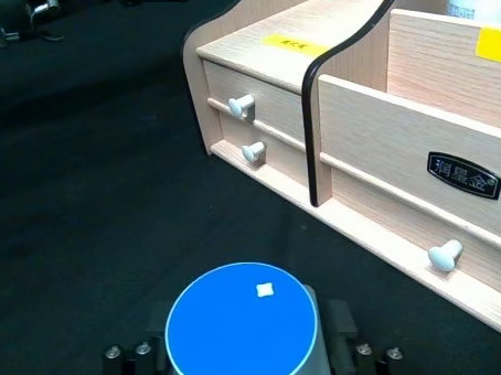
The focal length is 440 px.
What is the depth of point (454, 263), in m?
0.196
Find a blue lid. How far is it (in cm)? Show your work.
Position in the image: (231, 343)
Opposite edges: (166, 329), (316, 329)
Apparent span = 316 - 166 = 150 px
Real span ≈ 4.7 cm
Distance = focal length × real span / apparent span = 440 × 4.7 / 150 = 13.8 cm
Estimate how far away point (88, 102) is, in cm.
46.1
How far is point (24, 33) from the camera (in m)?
0.373
